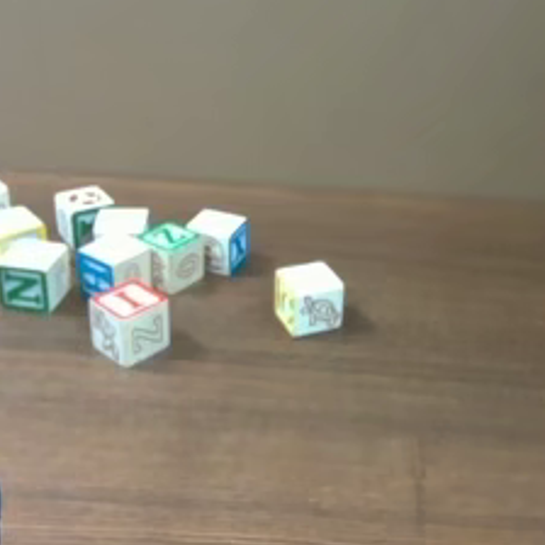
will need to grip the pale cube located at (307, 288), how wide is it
38 mm
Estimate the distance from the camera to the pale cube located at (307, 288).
440 mm
